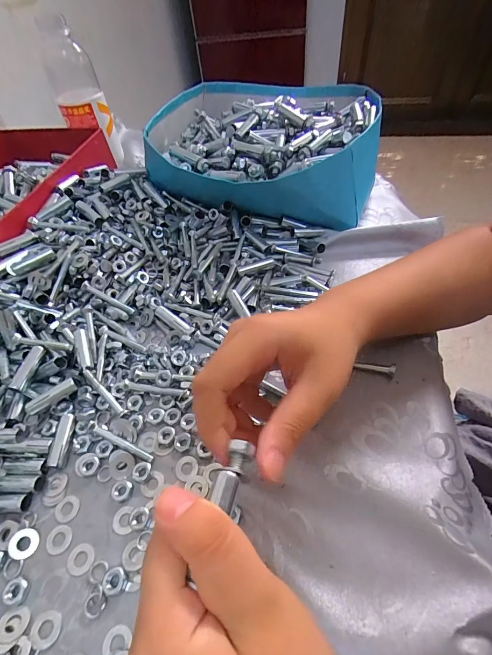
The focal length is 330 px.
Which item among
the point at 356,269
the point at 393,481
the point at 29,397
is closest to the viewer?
the point at 393,481

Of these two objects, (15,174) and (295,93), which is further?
(295,93)

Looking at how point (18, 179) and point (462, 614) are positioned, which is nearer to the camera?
point (462, 614)

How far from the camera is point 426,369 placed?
0.273 meters

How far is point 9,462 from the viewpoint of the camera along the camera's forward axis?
23.7 centimetres

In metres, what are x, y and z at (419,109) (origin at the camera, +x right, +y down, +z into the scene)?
(1.159, -1.457, 2.189)

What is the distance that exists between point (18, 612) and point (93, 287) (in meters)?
0.243

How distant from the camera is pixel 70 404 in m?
0.271

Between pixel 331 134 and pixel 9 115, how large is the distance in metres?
0.971

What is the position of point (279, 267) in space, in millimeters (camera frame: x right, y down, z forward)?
(35, -64, 344)

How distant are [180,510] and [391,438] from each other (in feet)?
0.573

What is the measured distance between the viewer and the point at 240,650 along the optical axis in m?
0.105

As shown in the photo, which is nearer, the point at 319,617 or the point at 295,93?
the point at 319,617

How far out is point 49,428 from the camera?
0.257 metres

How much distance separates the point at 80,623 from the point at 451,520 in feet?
0.747

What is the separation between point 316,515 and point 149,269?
0.274 meters

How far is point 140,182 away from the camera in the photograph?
1.352 ft

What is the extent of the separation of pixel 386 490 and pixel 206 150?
1.206 feet

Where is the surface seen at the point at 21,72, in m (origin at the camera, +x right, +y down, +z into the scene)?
(-0.582, -0.660, 0.849)

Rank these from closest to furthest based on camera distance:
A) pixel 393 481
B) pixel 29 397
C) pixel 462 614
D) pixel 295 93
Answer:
pixel 462 614, pixel 393 481, pixel 29 397, pixel 295 93

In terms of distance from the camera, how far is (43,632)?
18.5 centimetres

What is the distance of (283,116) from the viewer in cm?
37.9

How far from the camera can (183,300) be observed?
1.083 feet
